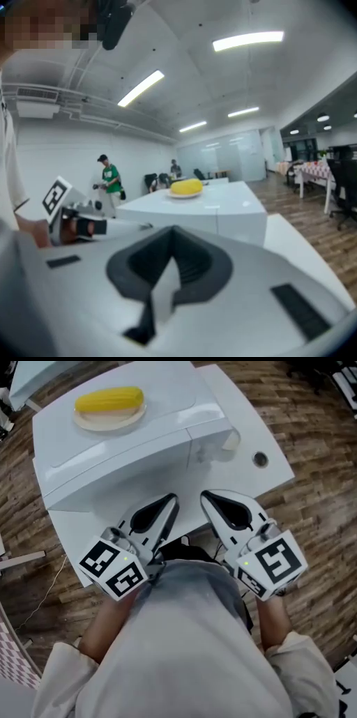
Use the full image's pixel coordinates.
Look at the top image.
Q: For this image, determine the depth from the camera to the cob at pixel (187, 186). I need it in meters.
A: 0.3 m
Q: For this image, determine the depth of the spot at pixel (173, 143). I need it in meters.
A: 5.9 m
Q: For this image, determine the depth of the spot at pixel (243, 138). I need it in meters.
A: 4.3 m
